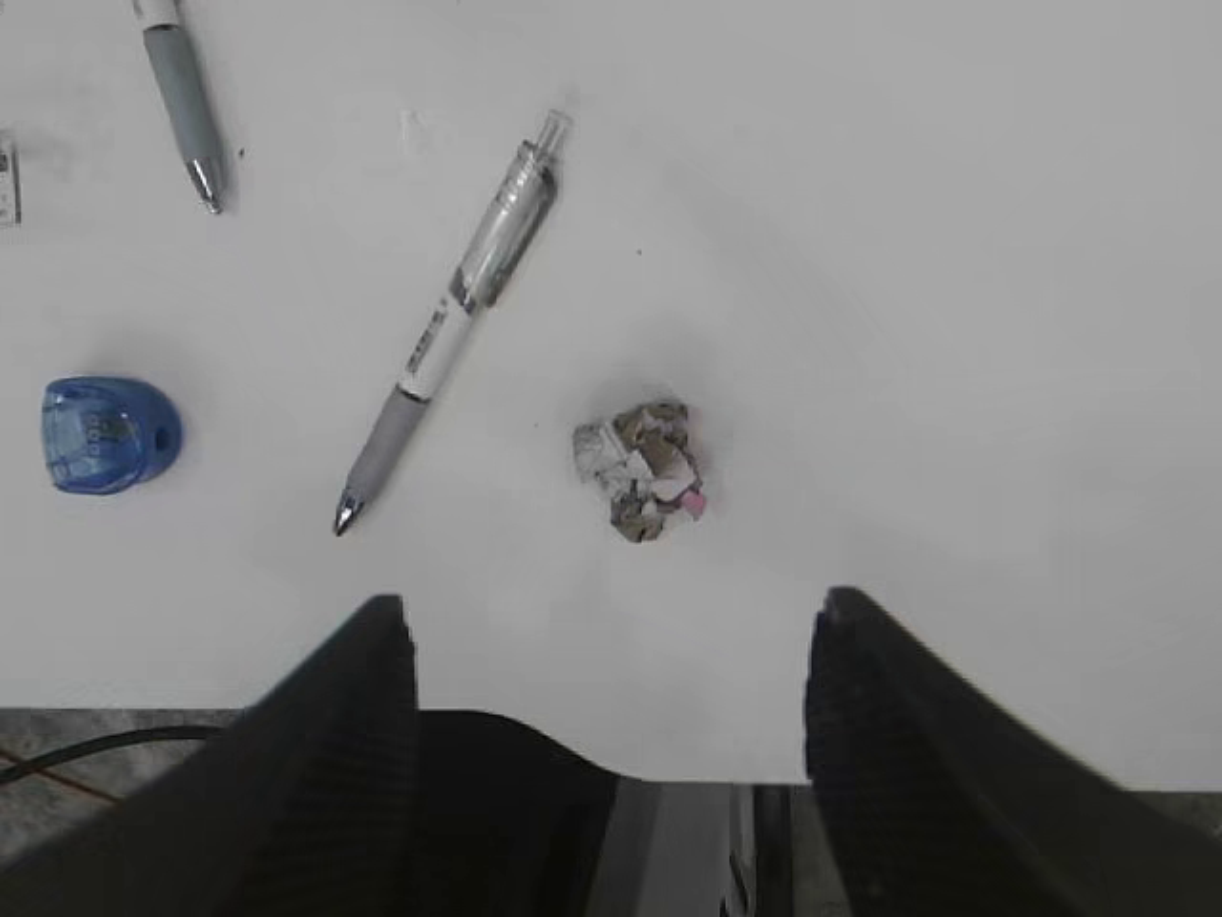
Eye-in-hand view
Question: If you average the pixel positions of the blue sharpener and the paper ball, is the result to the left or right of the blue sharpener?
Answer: Right.

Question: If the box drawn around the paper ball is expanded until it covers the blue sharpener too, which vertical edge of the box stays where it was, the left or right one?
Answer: Right.

